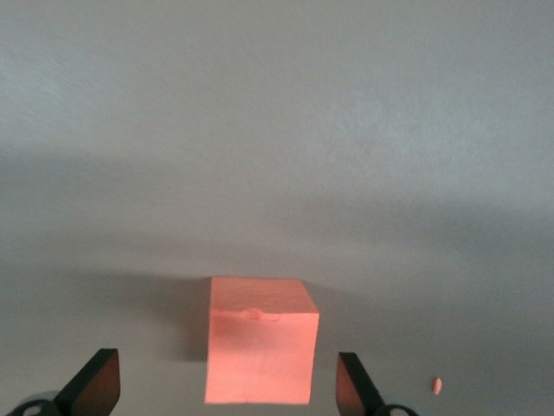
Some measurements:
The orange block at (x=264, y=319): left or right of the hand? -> right
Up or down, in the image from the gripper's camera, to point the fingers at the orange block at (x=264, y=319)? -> up
